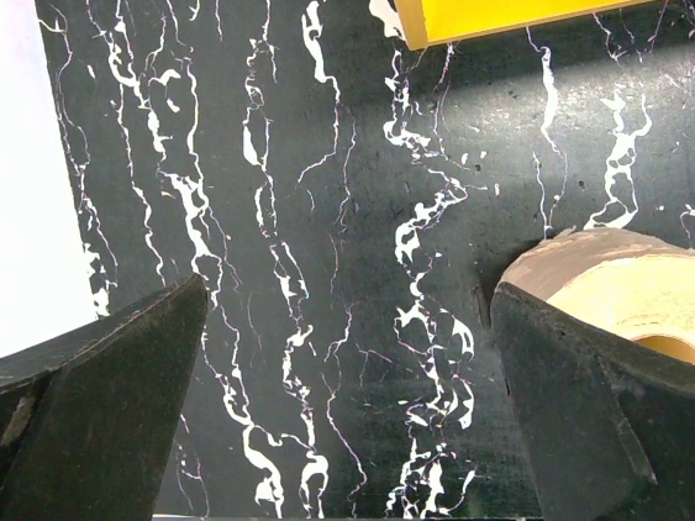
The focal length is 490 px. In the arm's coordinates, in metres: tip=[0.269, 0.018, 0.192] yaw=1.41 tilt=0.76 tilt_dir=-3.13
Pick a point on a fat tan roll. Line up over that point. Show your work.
Fat tan roll: at (665, 298)
Going straight down, the gripper lands at: (394, 223)
Error right in the image ≈ 0.123 m
Error up in the image ≈ -0.015 m
Image right, in the arm's axes = (cos(yaw), sin(yaw)) = (cos(1.41), sin(1.41)) = (0.160, 0.987)
Image up, in the arm's axes = (-sin(yaw), cos(yaw)) = (-0.987, 0.160)
Move = error right × image right + error up × image up = 0.123 × (0.160, 0.987) + (-0.015) × (-0.987, 0.160) = (0.034, 0.119) m
Goal = tip + move = (0.269, 0.018) + (0.034, 0.119) = (0.303, 0.137) m
Length of the move = √(0.034² + 0.119²) = 0.124 m
Lined up to begin with (within 0.02 m)? 0.124 ≥ 0.02, so no
